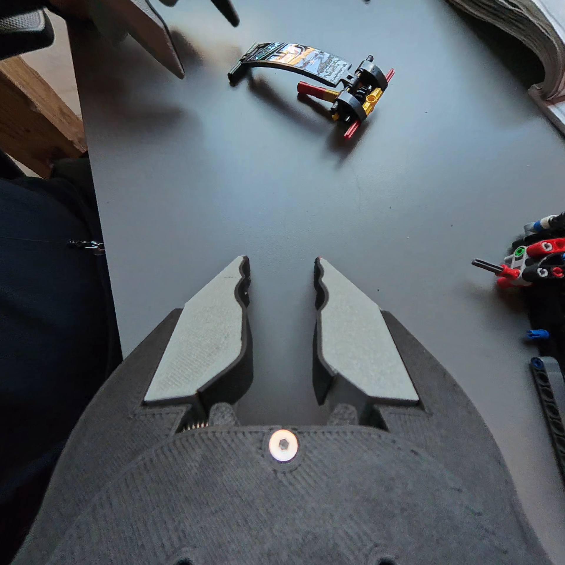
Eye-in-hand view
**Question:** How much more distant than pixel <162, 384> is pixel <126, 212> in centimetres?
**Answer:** 10.1 centimetres behind.

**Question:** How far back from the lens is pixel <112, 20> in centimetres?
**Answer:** Approximately 16.6 centimetres.

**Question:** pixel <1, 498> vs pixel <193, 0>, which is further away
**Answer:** Pixel <193, 0>, it's more distant.

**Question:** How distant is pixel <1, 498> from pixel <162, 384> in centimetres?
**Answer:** Close to 18.0 centimetres.

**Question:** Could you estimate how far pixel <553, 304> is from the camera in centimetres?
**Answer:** It's about 13.2 centimetres away.

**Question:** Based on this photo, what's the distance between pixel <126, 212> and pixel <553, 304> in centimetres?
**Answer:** Approximately 27.0 centimetres.

